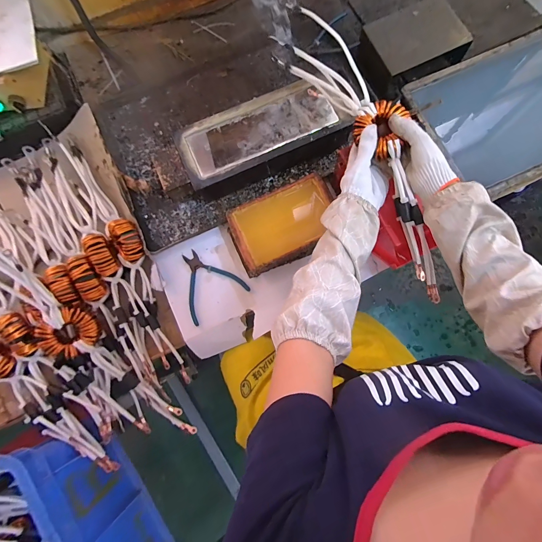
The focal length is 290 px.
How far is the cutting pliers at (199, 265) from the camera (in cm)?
59.9
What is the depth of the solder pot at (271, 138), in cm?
62.7
